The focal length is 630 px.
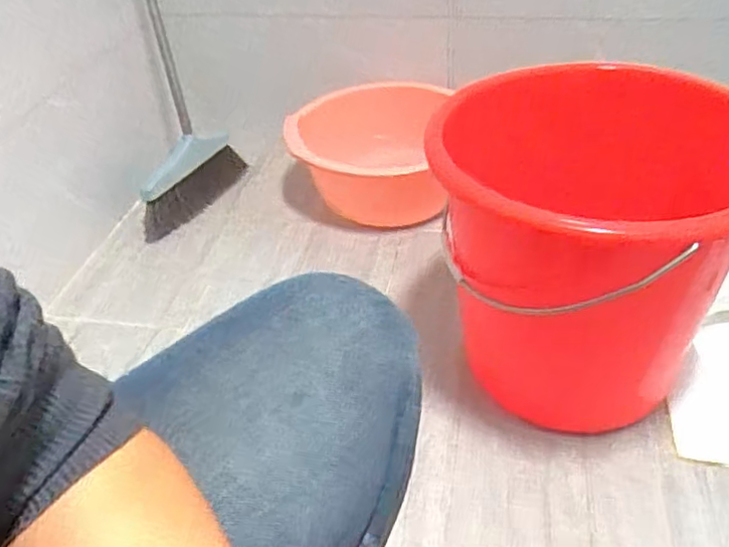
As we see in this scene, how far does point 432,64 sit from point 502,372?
82.4 centimetres

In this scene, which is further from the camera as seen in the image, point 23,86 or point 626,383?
point 23,86

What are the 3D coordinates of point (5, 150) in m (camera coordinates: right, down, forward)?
(-0.575, -0.198, 1.050)

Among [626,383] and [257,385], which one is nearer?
[257,385]

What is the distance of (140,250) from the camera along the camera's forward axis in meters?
1.16

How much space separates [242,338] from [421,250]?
2.416 ft

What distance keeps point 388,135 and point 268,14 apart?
306 mm

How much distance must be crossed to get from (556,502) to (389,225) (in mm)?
575

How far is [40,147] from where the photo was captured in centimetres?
106.8

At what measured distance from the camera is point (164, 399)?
0.34 m

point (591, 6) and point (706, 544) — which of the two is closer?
point (706, 544)

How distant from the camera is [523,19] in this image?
1.20 metres

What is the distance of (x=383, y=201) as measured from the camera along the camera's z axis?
1.09 m

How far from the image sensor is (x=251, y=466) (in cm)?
32.1

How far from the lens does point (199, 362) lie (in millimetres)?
353

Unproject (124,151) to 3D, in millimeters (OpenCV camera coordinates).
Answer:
(-415, -212, 1120)

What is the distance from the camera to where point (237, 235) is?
1184mm

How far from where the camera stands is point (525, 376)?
82.9cm

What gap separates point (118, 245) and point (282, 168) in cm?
32.2

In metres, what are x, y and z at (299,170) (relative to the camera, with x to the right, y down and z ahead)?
(-0.119, -0.190, 1.167)

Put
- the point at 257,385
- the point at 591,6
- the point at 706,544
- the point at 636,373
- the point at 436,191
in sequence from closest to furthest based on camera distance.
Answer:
the point at 257,385 → the point at 706,544 → the point at 636,373 → the point at 436,191 → the point at 591,6

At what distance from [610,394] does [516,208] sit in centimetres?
35.8

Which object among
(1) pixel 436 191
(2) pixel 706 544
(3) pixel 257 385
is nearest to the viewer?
(3) pixel 257 385
